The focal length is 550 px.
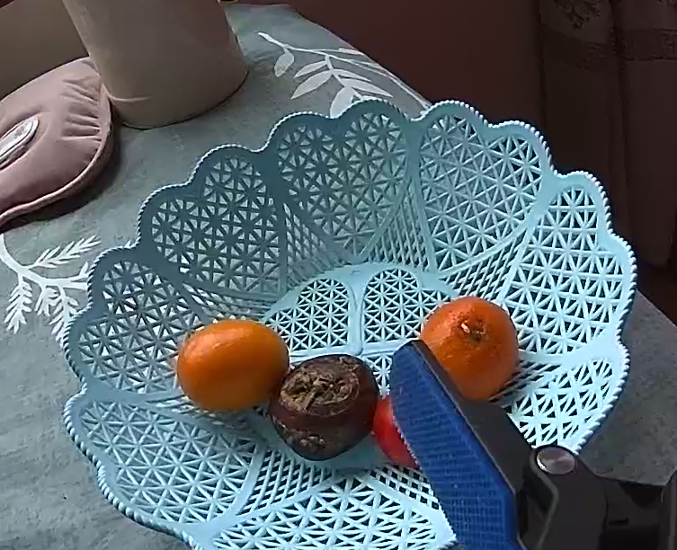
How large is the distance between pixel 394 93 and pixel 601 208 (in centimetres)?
21.7

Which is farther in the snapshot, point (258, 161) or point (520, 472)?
point (258, 161)

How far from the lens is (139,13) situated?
14.18 inches

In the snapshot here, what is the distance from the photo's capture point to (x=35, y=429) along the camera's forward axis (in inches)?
9.32

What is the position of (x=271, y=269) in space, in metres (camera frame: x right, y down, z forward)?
(-0.033, -0.003, 0.274)

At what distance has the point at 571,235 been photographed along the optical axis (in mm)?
207

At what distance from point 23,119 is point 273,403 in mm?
354

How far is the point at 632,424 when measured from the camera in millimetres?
182

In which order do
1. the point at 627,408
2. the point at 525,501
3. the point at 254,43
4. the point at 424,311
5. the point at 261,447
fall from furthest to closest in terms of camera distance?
the point at 254,43 > the point at 424,311 > the point at 261,447 > the point at 627,408 > the point at 525,501

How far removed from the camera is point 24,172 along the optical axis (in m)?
0.355

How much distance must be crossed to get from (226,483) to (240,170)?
0.505ft

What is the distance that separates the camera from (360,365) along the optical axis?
0.210 metres

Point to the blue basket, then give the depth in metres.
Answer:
(372, 187), 0.276 metres

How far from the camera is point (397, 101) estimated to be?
1.180 ft

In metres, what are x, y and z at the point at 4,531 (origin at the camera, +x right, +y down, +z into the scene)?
(-0.139, 0.123, 0.197)

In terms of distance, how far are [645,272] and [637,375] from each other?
97.4 cm

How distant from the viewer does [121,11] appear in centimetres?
35.5

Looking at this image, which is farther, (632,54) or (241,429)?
(632,54)
